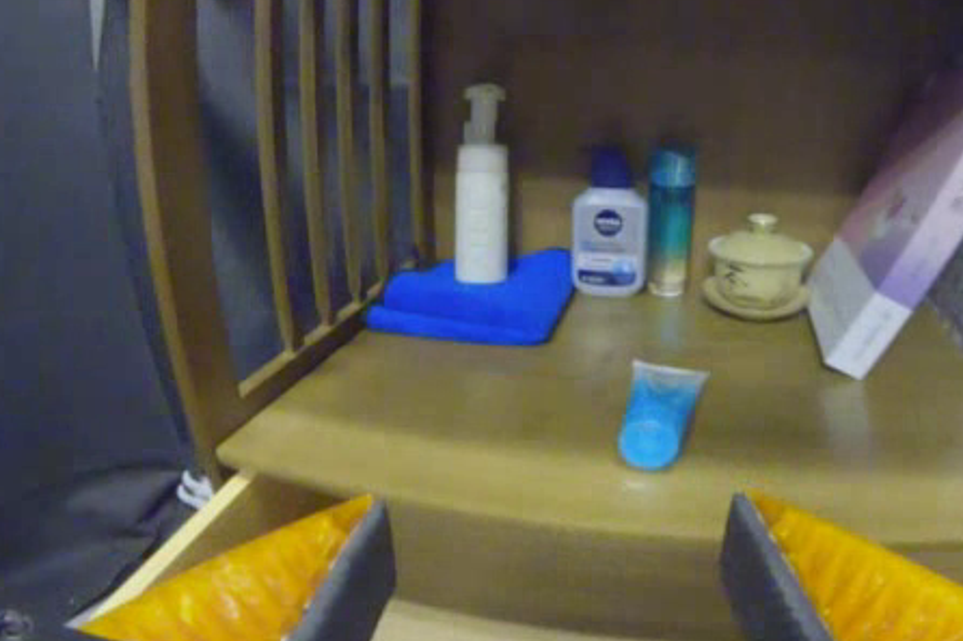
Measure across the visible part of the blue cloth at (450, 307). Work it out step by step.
Real span ≈ 16.1 cm
Opposite edges: (367, 318), (573, 292)
Apparent span = √((573 − 367)² + (318 − 292)²) = 208 px
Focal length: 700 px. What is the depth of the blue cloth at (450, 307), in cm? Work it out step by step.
Depth = focal length × real span ÷ apparent span = 700 × 16.1 ÷ 208 = 54.2 cm
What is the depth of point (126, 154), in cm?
99.1
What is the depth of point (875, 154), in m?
0.539
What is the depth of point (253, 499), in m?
0.321
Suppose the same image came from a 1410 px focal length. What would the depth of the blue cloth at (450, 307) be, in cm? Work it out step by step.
Depth = focal length × real span ÷ apparent span = 1410 × 16.1 ÷ 208 = 109.1 cm
